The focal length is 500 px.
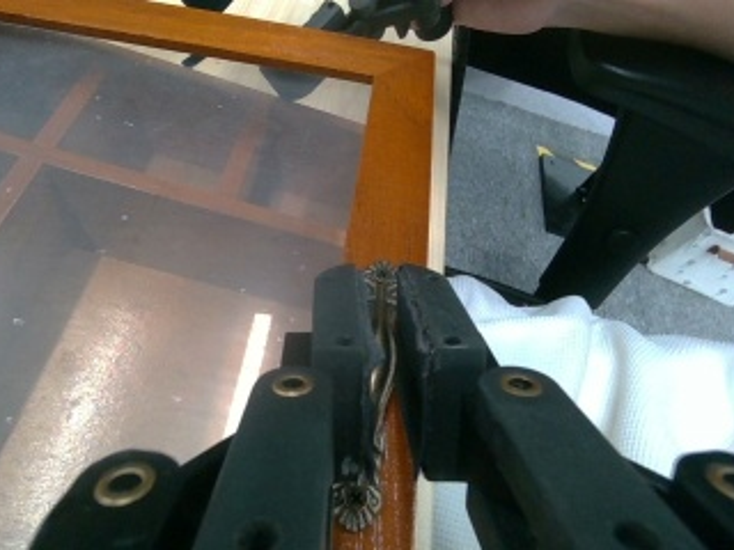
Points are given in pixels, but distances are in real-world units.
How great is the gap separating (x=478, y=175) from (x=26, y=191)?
1.490 metres

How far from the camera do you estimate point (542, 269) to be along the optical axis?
4.653 ft

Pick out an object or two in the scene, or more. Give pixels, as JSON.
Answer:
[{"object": "small metal handle", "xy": [377, 379]}, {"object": "glass lid", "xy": [72, 230]}]

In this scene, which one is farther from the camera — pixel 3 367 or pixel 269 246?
pixel 269 246

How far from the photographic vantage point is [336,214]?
17.8 cm

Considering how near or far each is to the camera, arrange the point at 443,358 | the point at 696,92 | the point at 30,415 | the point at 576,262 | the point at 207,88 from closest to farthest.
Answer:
the point at 443,358 → the point at 30,415 → the point at 207,88 → the point at 696,92 → the point at 576,262

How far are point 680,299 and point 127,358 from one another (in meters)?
1.616

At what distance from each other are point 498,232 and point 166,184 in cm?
134.7

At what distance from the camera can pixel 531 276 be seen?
139.0 centimetres

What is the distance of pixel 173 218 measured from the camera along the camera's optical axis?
168mm

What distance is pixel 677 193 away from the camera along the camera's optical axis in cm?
39.2

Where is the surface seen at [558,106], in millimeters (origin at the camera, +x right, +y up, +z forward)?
(681, 604, 1835)

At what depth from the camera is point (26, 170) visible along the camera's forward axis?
0.167m

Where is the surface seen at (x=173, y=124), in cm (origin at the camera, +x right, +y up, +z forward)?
(-7.4, 5.7, 18.5)

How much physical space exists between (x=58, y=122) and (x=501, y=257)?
1.308 m

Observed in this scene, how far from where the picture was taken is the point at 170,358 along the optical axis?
14.1 cm

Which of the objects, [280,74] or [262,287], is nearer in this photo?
[262,287]

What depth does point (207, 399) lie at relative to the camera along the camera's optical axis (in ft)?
0.441
